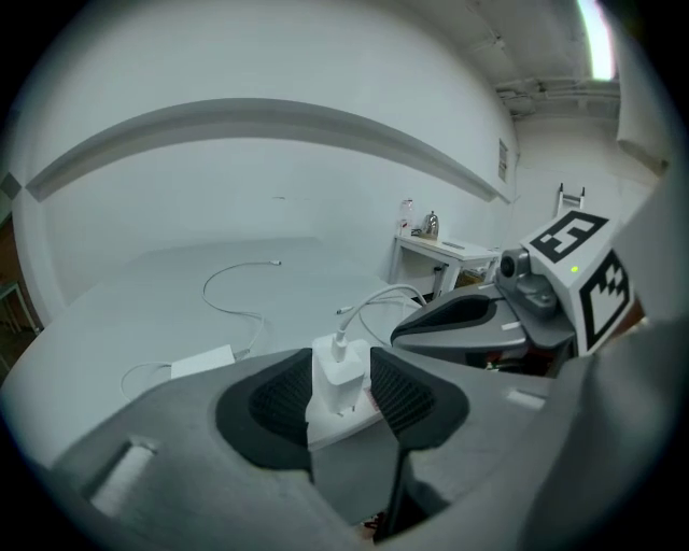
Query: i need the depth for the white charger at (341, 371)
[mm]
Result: It's 105 millimeters away.
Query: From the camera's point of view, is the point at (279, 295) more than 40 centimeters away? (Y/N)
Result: N
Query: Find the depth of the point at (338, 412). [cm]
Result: I'd estimate 12.1 centimeters.
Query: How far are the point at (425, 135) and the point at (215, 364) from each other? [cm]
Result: roughly 149.5 centimeters
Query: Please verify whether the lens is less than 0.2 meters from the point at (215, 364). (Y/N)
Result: Y
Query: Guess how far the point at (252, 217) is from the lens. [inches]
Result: It's roughly 33.3 inches from the lens.
